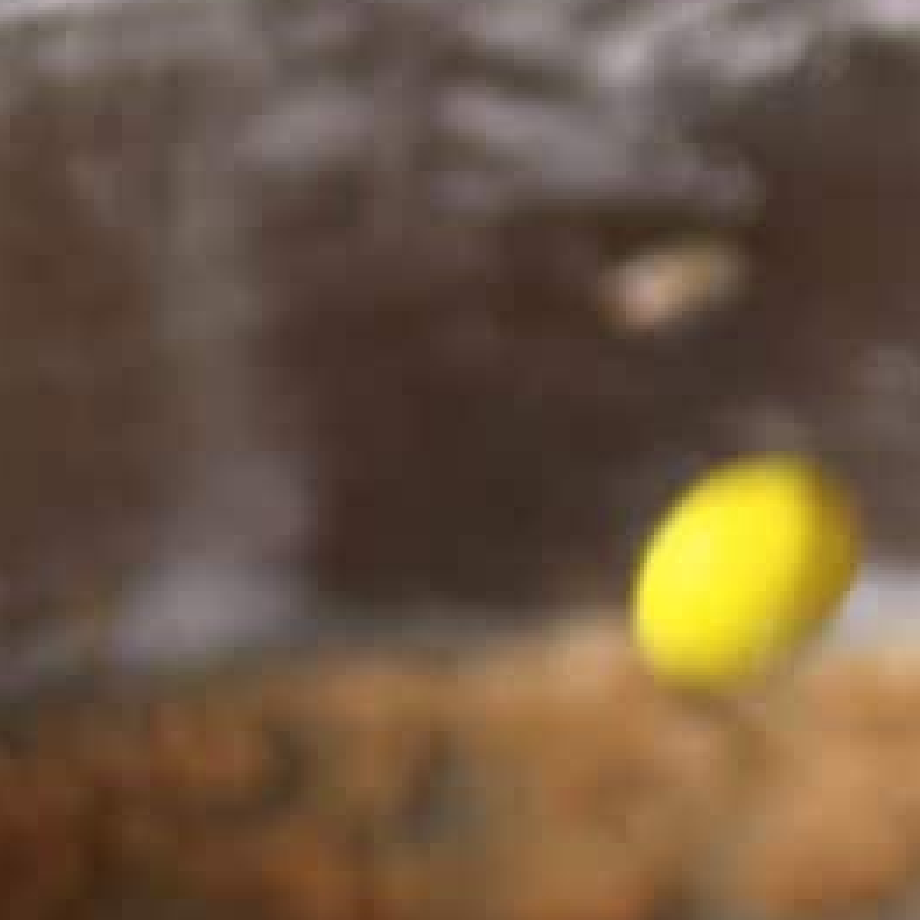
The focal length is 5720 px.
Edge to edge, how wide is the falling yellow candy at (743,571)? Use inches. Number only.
0.5
